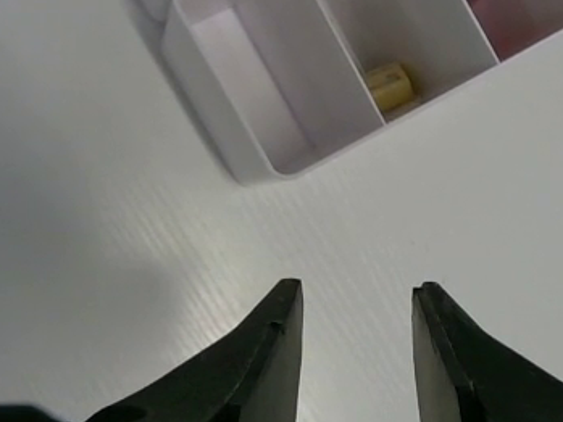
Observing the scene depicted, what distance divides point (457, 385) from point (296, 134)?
0.269 meters

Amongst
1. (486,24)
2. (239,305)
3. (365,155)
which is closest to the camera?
(486,24)

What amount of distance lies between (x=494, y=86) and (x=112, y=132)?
0.752ft

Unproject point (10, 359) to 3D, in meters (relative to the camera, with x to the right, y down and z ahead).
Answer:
(-0.122, 0.068, 0.307)

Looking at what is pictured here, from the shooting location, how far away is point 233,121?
0.936ft

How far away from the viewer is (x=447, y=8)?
26.5 cm

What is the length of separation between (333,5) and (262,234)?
0.439ft

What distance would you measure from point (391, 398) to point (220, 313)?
110 millimetres

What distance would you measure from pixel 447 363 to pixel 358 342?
262mm

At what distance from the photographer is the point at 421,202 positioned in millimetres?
369

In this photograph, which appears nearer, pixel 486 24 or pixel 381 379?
pixel 486 24

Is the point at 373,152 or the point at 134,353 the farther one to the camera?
the point at 373,152

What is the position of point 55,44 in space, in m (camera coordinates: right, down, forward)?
(-0.107, -0.080, 0.318)

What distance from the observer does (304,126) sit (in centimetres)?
34.7

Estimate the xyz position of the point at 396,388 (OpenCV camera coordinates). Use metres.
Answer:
(0.066, 0.102, 0.358)

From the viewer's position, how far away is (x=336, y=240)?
1.158 ft

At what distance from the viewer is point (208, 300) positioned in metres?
0.332

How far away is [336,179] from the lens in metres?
0.355

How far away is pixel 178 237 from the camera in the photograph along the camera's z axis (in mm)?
330

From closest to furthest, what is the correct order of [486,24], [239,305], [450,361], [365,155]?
[450,361]
[486,24]
[239,305]
[365,155]

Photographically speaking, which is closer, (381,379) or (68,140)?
(68,140)

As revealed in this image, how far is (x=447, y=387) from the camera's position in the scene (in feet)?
0.318

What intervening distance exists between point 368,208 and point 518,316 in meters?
0.122
